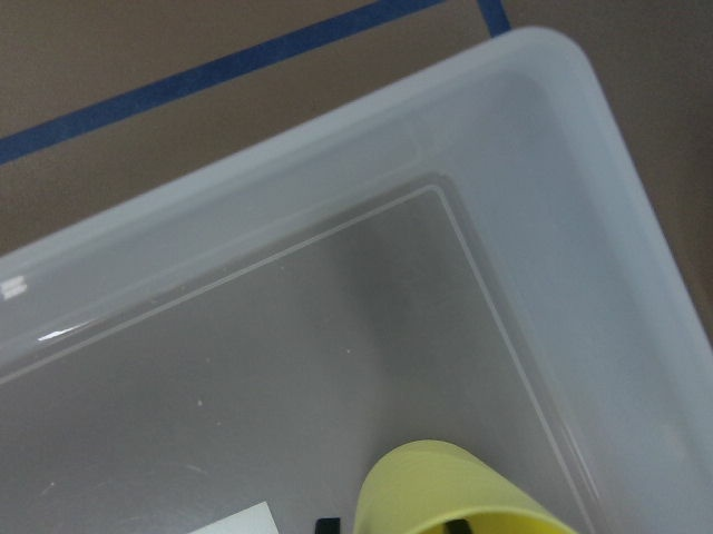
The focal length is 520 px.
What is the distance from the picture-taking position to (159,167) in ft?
0.71

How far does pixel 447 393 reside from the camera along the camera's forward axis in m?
0.22

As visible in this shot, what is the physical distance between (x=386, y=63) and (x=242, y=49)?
0.202ft

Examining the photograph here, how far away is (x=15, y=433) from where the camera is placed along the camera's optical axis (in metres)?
0.21

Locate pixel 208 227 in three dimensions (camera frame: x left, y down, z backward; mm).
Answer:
(45, -13, -159)

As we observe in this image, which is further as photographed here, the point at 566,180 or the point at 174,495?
the point at 174,495

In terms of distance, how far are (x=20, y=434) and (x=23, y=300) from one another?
80mm

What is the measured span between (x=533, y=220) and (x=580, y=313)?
3.6 cm

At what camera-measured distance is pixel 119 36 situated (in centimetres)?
21.7

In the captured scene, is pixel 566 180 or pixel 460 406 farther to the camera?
pixel 460 406

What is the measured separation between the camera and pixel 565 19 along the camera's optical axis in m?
0.23

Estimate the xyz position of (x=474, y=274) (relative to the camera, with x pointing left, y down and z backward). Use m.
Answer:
(-0.050, 0.002, -0.223)

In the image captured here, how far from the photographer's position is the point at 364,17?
22.4 cm

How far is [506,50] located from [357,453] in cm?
16.4

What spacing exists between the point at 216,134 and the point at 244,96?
0.02 metres

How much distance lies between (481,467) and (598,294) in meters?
0.08

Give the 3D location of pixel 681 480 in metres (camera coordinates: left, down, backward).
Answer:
(-0.110, 0.071, -0.175)

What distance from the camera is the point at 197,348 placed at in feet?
0.70

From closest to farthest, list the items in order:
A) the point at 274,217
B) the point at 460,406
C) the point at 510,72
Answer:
the point at 510,72 < the point at 274,217 < the point at 460,406

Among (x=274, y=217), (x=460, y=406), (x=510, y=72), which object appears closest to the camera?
(x=510, y=72)

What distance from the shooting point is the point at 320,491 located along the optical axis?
0.22 metres

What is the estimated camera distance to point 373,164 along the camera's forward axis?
0.581 feet

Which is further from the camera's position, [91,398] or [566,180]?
[91,398]
